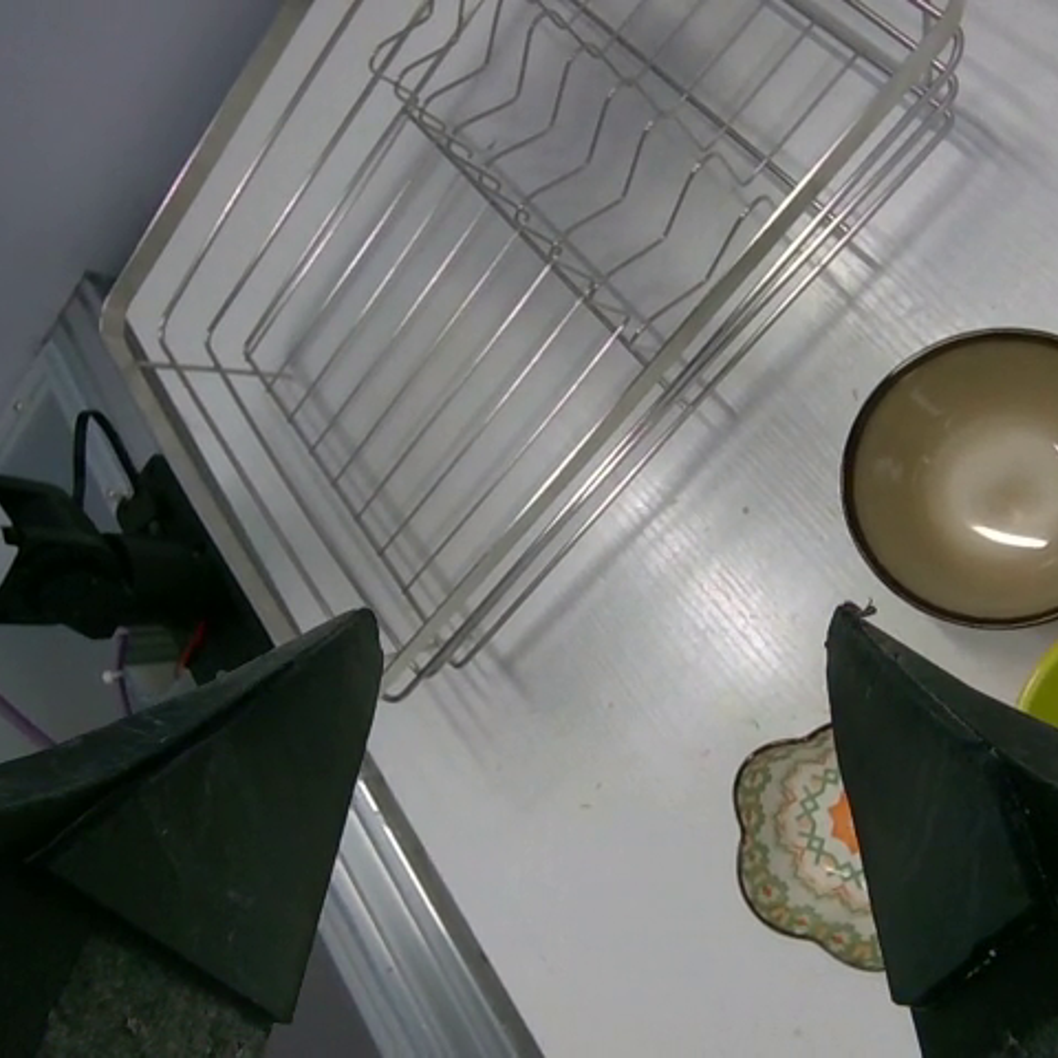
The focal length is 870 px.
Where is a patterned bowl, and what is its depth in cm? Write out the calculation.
Pixel: (801, 860)
Endpoints: (771, 743), (817, 943)
Span in the image = √((817 − 771)² + (943 − 743)²) = 205 px
Actual span ≈ 8.5 cm
Distance from the camera = focal length × actual span ÷ span in the image = 870 × 8.5 ÷ 205 = 36.1 cm
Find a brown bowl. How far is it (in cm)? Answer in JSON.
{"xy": [1006, 457], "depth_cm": 36.5}
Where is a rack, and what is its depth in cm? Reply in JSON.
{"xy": [565, 203], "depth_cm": 49.1}
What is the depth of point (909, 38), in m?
0.397
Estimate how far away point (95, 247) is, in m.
0.706
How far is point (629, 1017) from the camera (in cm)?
44.3
